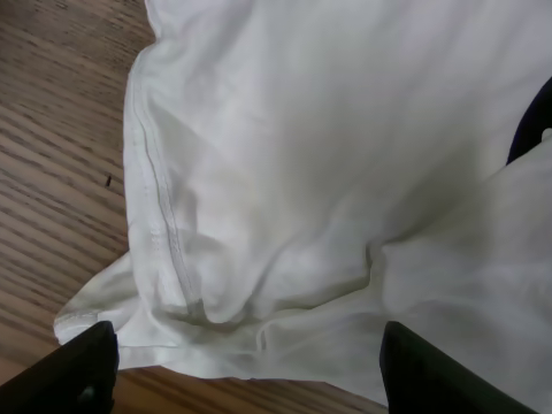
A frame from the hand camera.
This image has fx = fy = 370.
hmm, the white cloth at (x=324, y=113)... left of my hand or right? Compared with the jaws, the white cloth at (x=324, y=113) is off to the right.
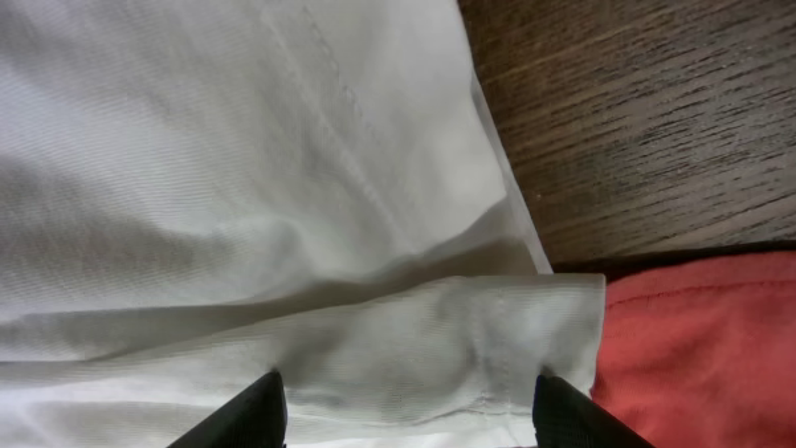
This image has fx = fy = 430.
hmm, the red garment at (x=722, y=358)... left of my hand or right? Compared with the jaws, the red garment at (x=722, y=358) is off to the right.
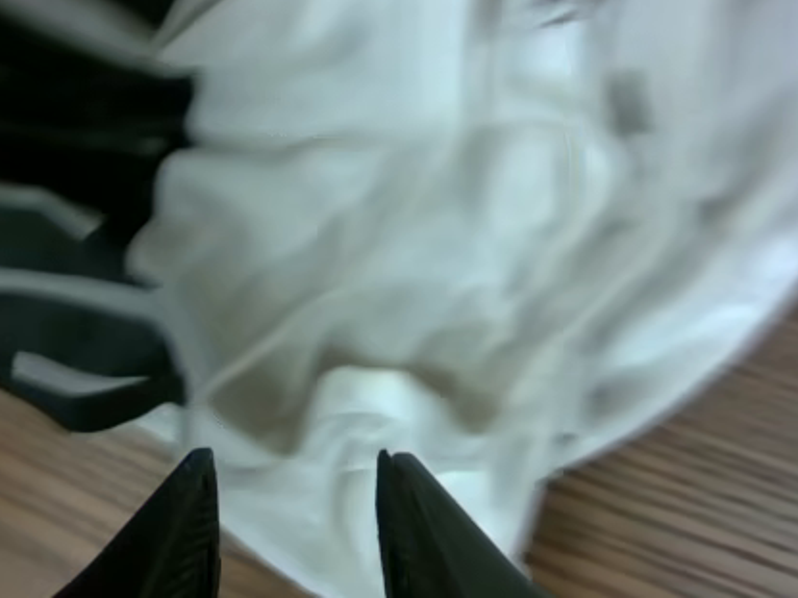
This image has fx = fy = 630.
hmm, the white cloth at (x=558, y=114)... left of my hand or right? Compared with the jaws, the white cloth at (x=558, y=114) is off to the right.
